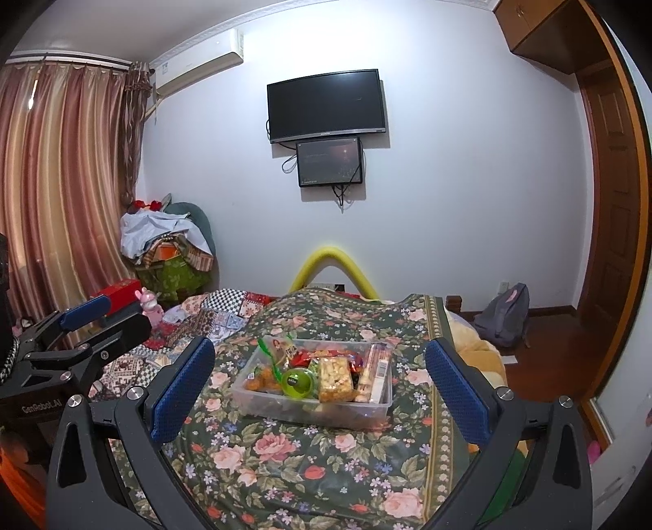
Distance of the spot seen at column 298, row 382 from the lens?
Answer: 34.4 cm.
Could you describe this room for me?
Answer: It is a bedroom with pale walls, a wall-mounted screen, an air conditioner and long striped curtains. A bed with a dark floral cover fills the foreground, with a clear plastic tray of packaged items on it. A pile of fabrics sits in the left corner, and a backpack rests on the floor near a wooden doorway on the right.
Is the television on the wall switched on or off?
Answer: It looks switched off.
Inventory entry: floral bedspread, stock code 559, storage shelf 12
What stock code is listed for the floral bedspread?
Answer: The floral bedspread's stock code is 559.
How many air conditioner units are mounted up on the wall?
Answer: There is one air conditioner unit on the wall.
